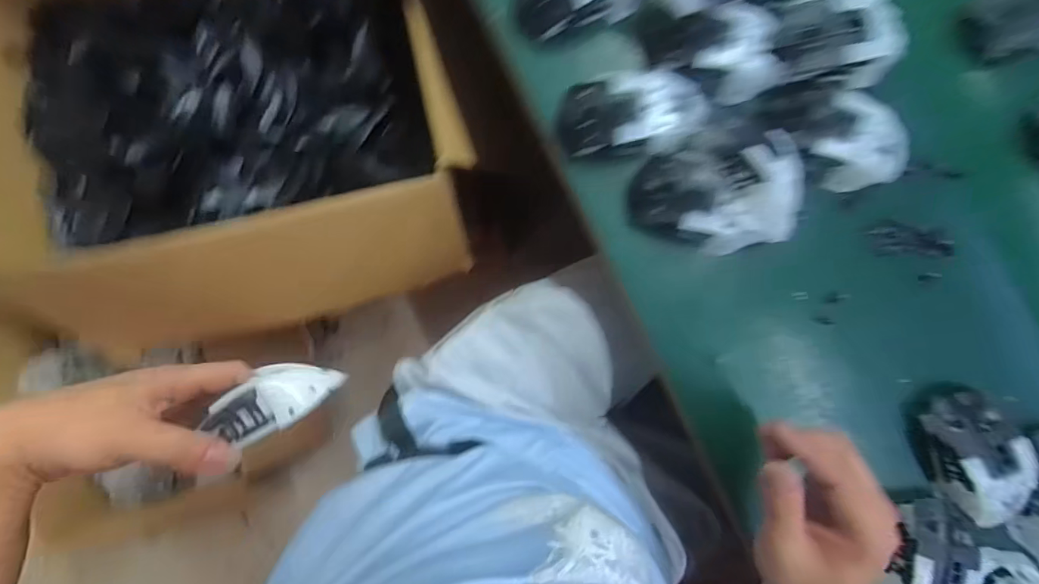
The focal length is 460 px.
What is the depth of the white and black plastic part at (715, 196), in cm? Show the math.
Edges: (626, 191), (805, 191)
Actual span ≈ 14.2 cm
Span in the image = 805 - 626 = 179 px
Distance from the camera = focal length × actual span / span in the image = 460 × 14.2 / 179 = 36.5 cm
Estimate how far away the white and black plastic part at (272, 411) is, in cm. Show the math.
Edges: (197, 428), (347, 375)
Actual span ≈ 10.7 cm
Span in the image = √((347 - 197)² + (428 - 375)²) = 159 px
Distance from the camera = focal length × actual span / span in the image = 460 × 10.7 / 159 = 31.0 cm
